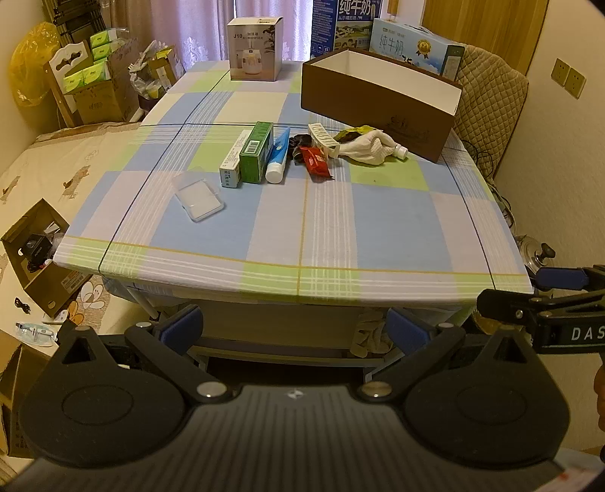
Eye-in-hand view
When you look at this picture and think about how far things are from the camera, which would you say is nearer, the spot at pixel [72, 148] or the spot at pixel [186, 367]?
Answer:
The spot at pixel [186, 367]
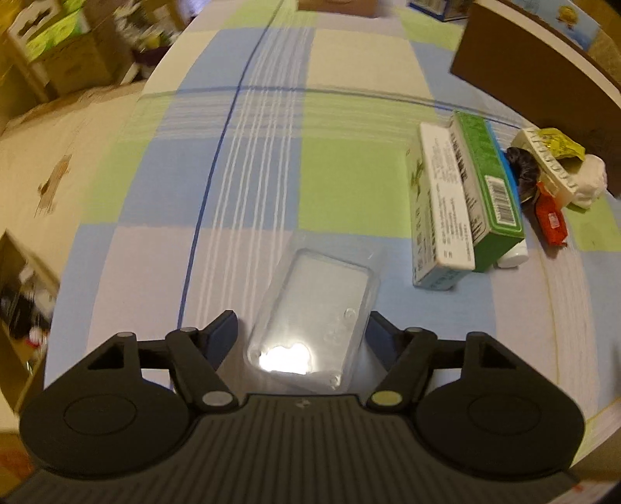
When you look at this picture and think about how far things are from the camera, which would you say is nearer, the spot at pixel [419, 295] or the spot at pixel [135, 29]?
Answer:
The spot at pixel [419, 295]
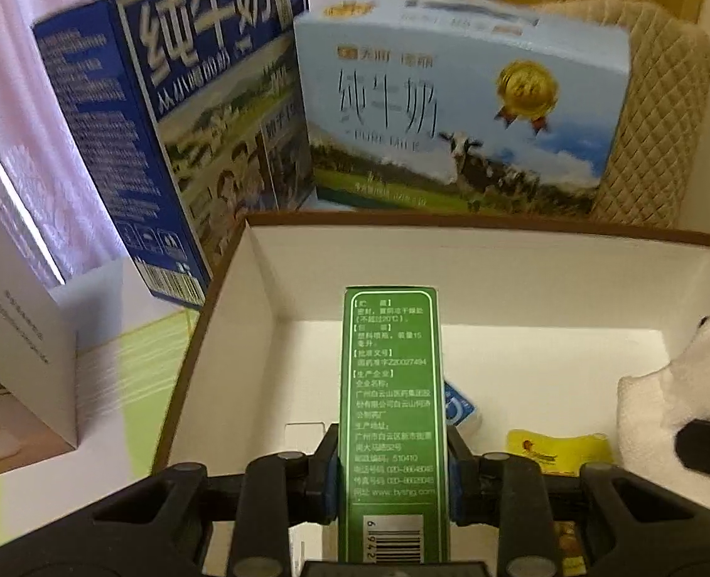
When you look at this picture and think about how far things are from the camera, which would you say is nearer, the spot at pixel [631, 206] or the spot at pixel [88, 255]?
Answer:
The spot at pixel [631, 206]
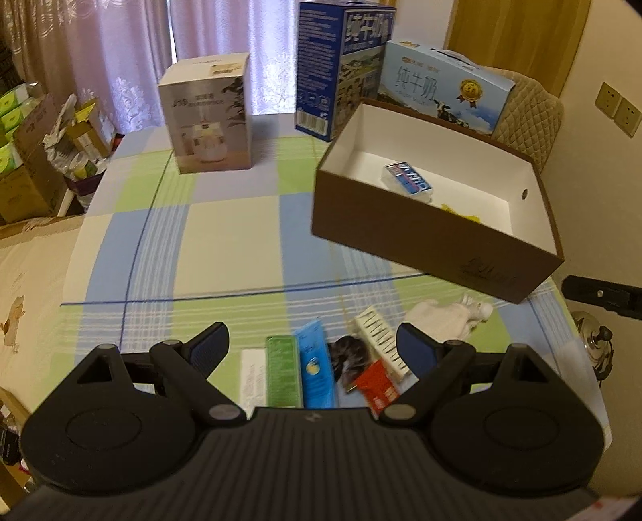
When you look at this picture and think about how far things are from the camera, which would you say is nearer, the spot at pixel [234, 138] or the spot at pixel [271, 120]?
Answer:
The spot at pixel [234, 138]
